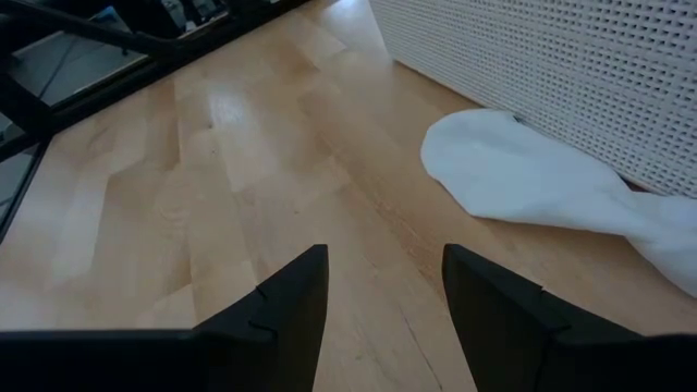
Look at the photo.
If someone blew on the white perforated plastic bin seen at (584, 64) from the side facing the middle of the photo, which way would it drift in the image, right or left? right
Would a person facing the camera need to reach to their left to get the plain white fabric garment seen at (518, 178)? yes
